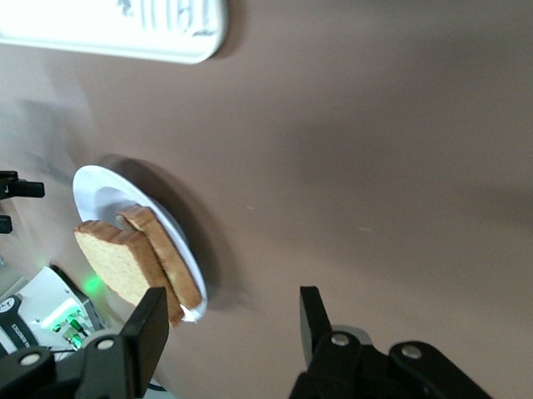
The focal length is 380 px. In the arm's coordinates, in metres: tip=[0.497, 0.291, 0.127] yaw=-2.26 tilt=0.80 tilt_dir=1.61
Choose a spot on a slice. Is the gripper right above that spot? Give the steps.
Slice: at (121, 256)
Where the gripper would land: (358, 165)
Error right in the image ~ -0.203 m
Error up in the image ~ -0.157 m
Image right, in the arm's axes = (cos(yaw), sin(yaw)) = (cos(-2.26), sin(-2.26)) = (-0.636, -0.772)
Image up, in the arm's axes = (-sin(yaw), cos(yaw)) = (0.772, -0.636)
Move = error right * image right + error up * image up = -0.203 * (-0.636, -0.772) + (-0.157) * (0.772, -0.636) = (0.008, 0.257) m
Goal = tip + move = (0.497, 0.291) + (0.008, 0.257) = (0.505, 0.548) m
Distance to move = sqrt(0.008**2 + 0.257**2) = 0.257 m
Lined up (within 0.02 m)? 0.257 >= 0.02, so no
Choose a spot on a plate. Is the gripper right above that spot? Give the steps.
Plate: at (103, 192)
Where the gripper would land: (358, 165)
Error right in the image ~ -0.289 m
Error up in the image ~ -0.143 m
Image right, in the arm's axes = (cos(yaw), sin(yaw)) = (cos(-2.26), sin(-2.26)) = (-0.636, -0.772)
Image up, in the arm's axes = (-sin(yaw), cos(yaw)) = (0.772, -0.636)
Move = error right * image right + error up * image up = -0.289 * (-0.636, -0.772) + (-0.143) * (0.772, -0.636) = (0.073, 0.314) m
Goal = tip + move = (0.497, 0.291) + (0.073, 0.314) = (0.570, 0.605) m
Distance to move = sqrt(0.073**2 + 0.314**2) = 0.322 m
Lined up (within 0.02 m)? 0.322 >= 0.02, so no
